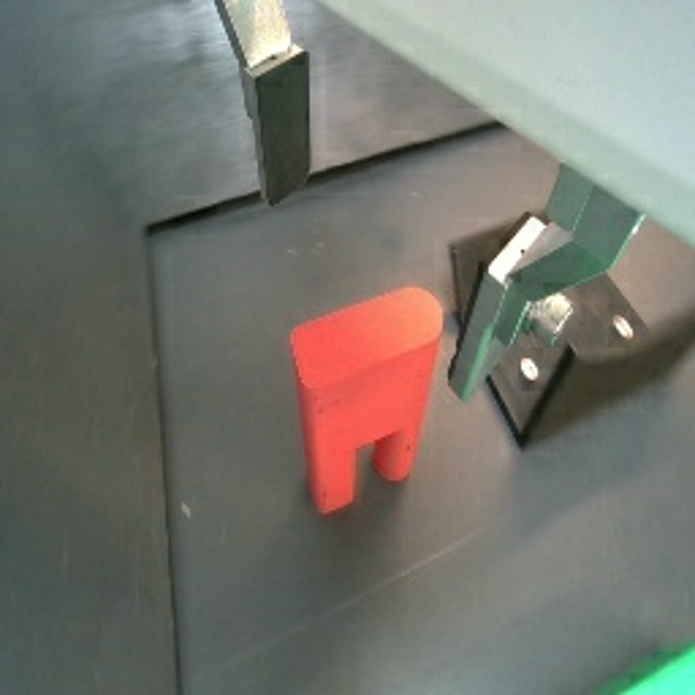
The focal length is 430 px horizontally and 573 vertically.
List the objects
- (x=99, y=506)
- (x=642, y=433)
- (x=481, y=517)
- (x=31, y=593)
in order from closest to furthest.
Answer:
(x=31, y=593) < (x=99, y=506) < (x=481, y=517) < (x=642, y=433)

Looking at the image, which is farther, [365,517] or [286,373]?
[286,373]

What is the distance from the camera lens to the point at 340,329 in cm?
17.2

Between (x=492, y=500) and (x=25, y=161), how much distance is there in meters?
0.330

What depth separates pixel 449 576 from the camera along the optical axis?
22.6cm

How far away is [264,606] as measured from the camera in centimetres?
21.9

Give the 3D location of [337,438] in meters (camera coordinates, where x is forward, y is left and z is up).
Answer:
(0.191, 0.001, -0.030)

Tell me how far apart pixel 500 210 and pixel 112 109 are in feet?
1.029

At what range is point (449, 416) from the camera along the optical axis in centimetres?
26.8

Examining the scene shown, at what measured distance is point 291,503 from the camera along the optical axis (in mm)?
244

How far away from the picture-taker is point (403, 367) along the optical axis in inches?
6.88

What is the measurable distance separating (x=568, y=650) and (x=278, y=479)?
165 mm

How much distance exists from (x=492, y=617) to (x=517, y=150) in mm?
310

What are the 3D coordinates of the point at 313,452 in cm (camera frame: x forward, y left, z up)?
(19.7, 1.2, -3.5)

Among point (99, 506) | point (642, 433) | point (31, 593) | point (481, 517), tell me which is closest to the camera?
point (31, 593)

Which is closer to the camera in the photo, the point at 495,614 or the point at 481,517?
the point at 495,614

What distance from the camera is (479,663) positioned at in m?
0.207

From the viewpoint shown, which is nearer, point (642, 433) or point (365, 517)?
point (365, 517)

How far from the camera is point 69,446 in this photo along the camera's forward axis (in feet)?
0.684

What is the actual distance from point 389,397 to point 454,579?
9.4 centimetres

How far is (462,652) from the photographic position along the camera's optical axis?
0.687ft

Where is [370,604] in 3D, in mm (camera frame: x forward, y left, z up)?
(220, -16, -99)

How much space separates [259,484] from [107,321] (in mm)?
122
